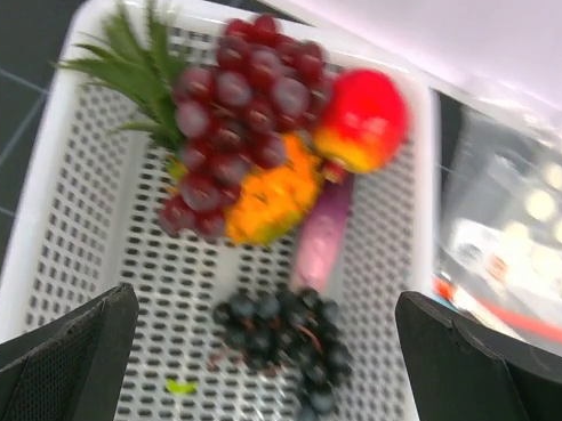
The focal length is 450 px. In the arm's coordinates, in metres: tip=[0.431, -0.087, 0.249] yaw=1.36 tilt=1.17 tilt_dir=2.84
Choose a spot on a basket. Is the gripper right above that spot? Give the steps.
Basket: pixel (59, 225)
Spot straight below the gripper: (208, 347)
Gap right in the picture ≈ -0.104 m
Gap up in the picture ≈ 0.071 m
Picture right, in the arm's axes = (cos(yaw), sin(yaw)) = (cos(1.36), sin(1.36)) = (0.209, 0.978)
Picture up, in the arm's axes = (-sin(yaw), cos(yaw)) = (-0.978, 0.209)
Move = gap right * picture right + gap up * picture up = -0.104 * (0.209, 0.978) + 0.071 * (-0.978, 0.209) = (-0.091, -0.087) m
Goal = tip + move = (0.431, -0.087) + (-0.091, -0.087) = (0.340, -0.174) m
Length of the move = sqrt((-0.091)^2 + (-0.087)^2) = 0.126 m
Lined up (within 0.02 m)? 0.126 >= 0.02, so no
